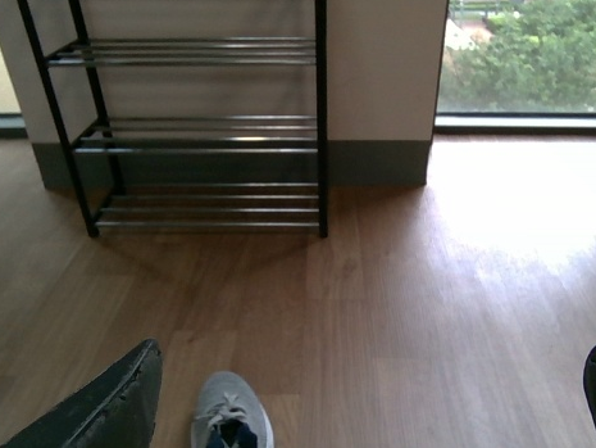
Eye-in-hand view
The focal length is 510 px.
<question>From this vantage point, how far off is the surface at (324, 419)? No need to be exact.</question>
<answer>roughly 67 cm</answer>
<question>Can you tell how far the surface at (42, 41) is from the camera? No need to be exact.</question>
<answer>roughly 105 cm</answer>
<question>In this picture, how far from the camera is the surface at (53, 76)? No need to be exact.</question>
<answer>roughly 112 cm</answer>
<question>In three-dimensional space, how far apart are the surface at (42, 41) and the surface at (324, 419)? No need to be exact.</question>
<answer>roughly 90 cm</answer>
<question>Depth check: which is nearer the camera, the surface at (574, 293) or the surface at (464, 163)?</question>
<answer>the surface at (574, 293)</answer>
